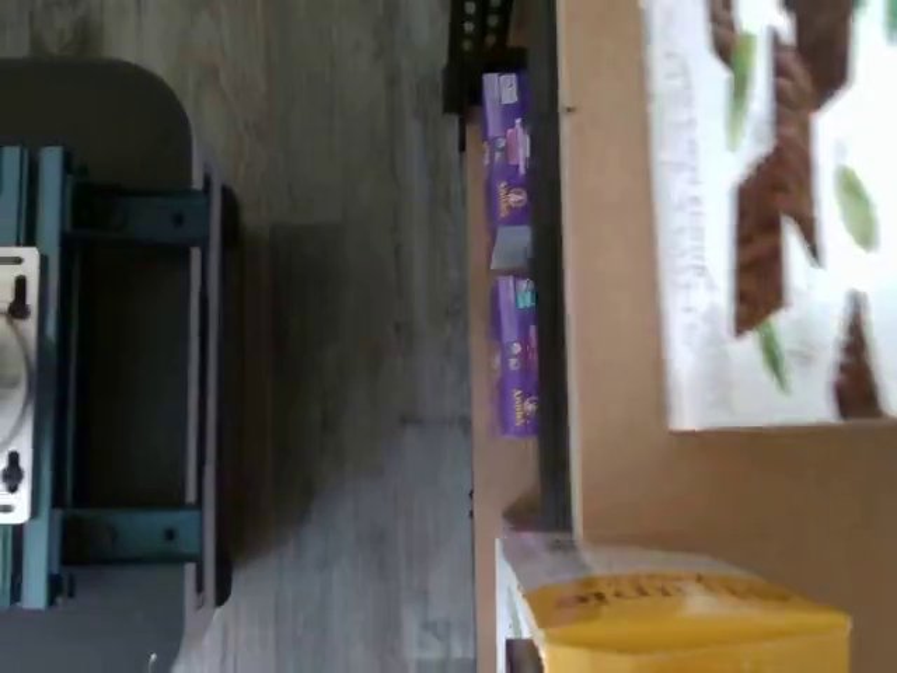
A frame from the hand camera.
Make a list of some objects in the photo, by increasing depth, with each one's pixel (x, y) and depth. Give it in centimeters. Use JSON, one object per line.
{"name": "white paper with leaves", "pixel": [808, 89], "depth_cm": 15.5}
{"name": "purple box", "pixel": [513, 297], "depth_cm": 72.3}
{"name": "purple box", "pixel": [505, 111], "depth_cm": 74.2}

